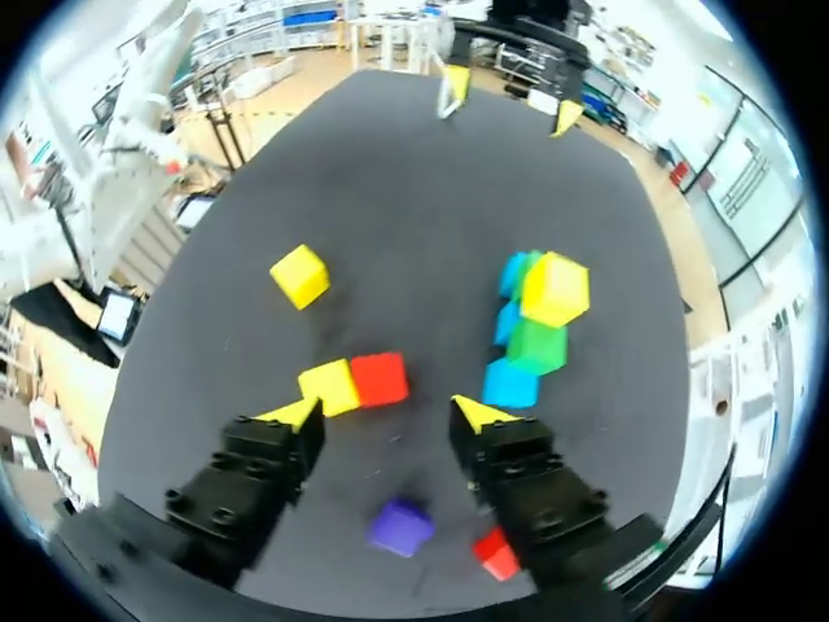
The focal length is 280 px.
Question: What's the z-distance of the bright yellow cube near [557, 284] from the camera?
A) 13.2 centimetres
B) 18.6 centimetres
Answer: A

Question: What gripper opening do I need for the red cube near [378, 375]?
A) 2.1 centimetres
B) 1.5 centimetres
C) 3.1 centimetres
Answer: C

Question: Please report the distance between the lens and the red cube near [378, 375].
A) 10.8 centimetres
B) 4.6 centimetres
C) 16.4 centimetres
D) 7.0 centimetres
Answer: C

